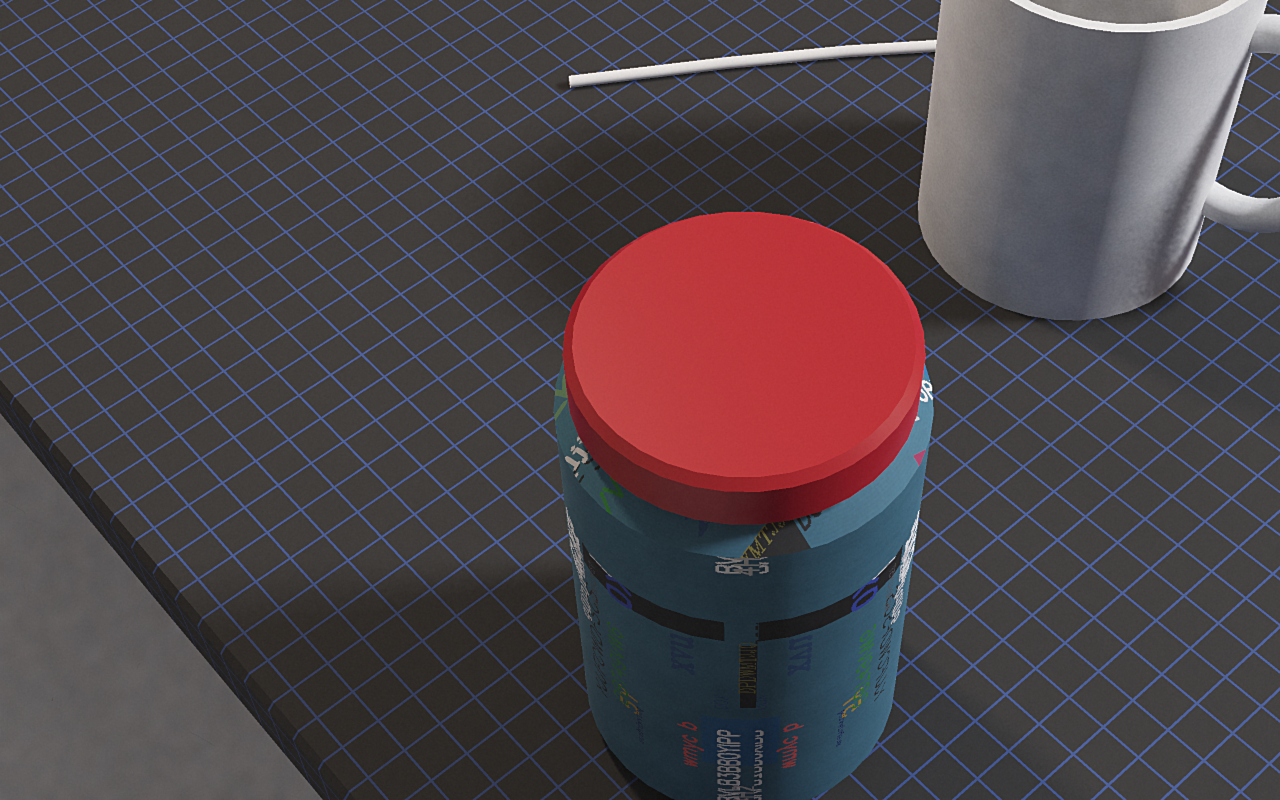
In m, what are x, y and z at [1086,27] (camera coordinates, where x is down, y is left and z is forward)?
(-0.093, -0.111, 0.471)

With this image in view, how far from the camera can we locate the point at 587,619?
0.430 metres

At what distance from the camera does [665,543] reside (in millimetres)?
371

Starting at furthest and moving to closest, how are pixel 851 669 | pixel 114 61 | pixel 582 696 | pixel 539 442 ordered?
pixel 114 61
pixel 539 442
pixel 582 696
pixel 851 669

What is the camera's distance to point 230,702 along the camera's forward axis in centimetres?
143.1

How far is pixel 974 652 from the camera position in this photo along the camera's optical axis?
1.607ft

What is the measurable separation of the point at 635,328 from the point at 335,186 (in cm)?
24.8

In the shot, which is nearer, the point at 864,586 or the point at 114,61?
the point at 864,586

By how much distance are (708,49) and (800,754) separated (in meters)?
0.280

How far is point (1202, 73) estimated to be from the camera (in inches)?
19.14

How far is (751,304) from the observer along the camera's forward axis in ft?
1.254

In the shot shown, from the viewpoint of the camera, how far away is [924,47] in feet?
2.055

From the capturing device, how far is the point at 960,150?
0.531m

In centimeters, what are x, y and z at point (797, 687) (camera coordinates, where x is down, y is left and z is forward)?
(6.3, -3.4, 41.3)

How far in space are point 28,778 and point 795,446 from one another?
1.177m

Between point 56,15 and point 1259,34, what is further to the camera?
point 56,15

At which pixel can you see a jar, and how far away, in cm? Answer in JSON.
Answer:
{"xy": [742, 500], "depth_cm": 35.9}
